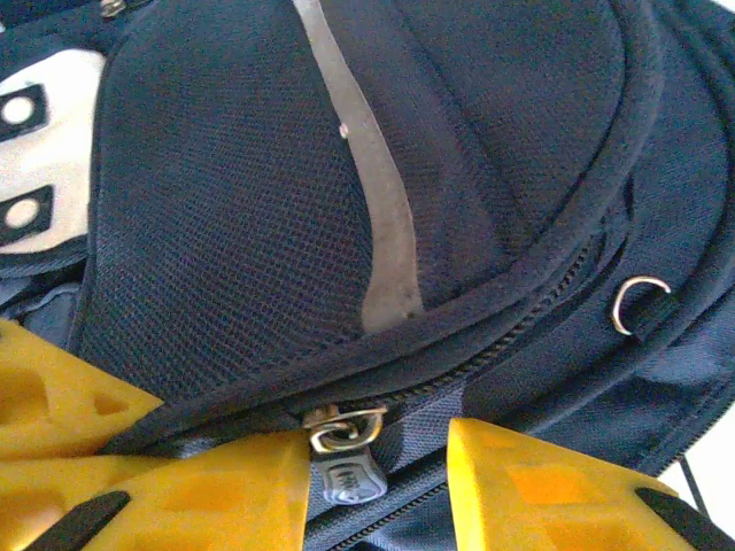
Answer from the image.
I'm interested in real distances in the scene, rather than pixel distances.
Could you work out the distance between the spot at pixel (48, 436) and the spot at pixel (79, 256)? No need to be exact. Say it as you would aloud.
Five inches.

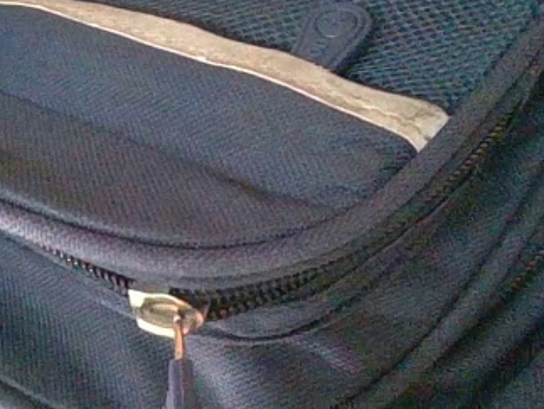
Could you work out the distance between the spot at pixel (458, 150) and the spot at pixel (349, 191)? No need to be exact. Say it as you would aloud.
One inch.

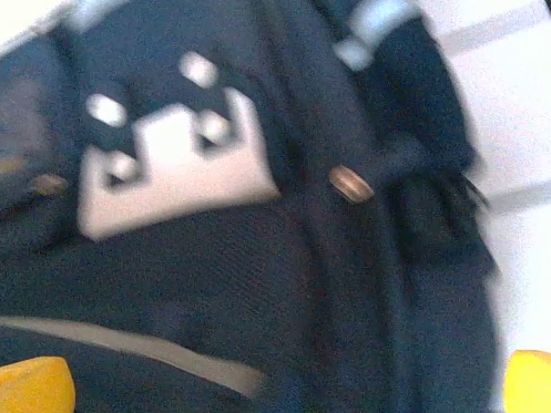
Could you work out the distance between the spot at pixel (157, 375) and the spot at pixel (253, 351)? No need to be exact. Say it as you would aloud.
Two inches.

